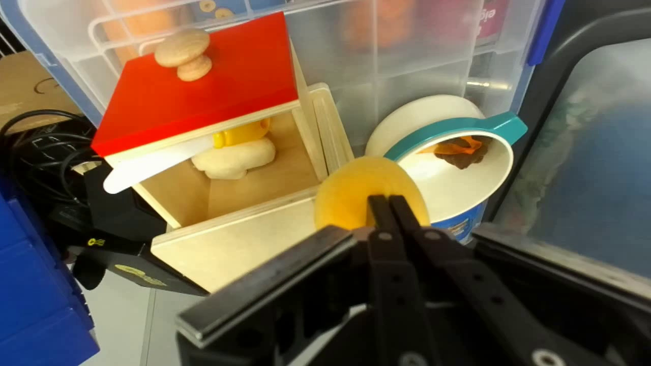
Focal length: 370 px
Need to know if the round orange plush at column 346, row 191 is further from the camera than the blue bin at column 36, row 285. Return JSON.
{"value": false}
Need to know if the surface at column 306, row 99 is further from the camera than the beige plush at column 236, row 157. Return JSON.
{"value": false}
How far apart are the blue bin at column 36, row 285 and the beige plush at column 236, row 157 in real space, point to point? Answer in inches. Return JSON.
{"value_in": 15.6}
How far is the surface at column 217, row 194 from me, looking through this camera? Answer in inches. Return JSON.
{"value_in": 12.5}
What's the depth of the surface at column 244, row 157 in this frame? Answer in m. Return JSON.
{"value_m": 0.292}
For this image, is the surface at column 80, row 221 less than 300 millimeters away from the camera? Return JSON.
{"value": false}
